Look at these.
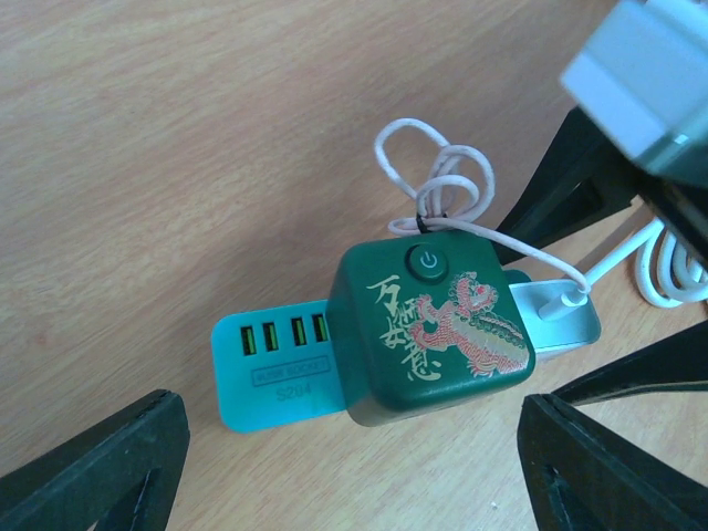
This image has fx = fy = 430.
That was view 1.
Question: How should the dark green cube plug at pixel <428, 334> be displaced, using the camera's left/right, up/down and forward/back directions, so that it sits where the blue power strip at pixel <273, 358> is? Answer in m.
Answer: left 0.056 meters; down 0.018 meters; forward 0.047 meters

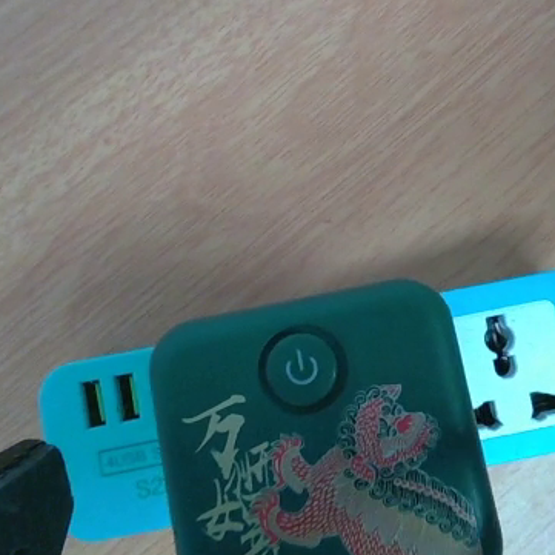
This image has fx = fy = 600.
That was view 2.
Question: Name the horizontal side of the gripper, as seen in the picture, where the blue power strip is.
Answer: right

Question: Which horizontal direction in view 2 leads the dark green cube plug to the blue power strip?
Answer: right

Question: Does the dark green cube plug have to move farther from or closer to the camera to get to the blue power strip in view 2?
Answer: farther

